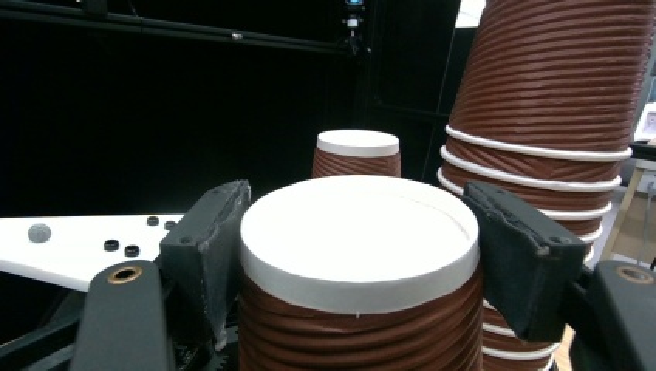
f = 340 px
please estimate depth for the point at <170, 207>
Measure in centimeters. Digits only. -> 113.2
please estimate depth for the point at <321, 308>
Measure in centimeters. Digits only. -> 7.1
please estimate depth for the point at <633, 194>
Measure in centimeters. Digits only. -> 127.5
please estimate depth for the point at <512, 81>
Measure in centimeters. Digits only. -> 15.3
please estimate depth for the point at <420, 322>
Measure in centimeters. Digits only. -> 7.2
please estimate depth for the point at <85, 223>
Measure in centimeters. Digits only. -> 12.5
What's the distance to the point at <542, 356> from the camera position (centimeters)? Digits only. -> 18.6
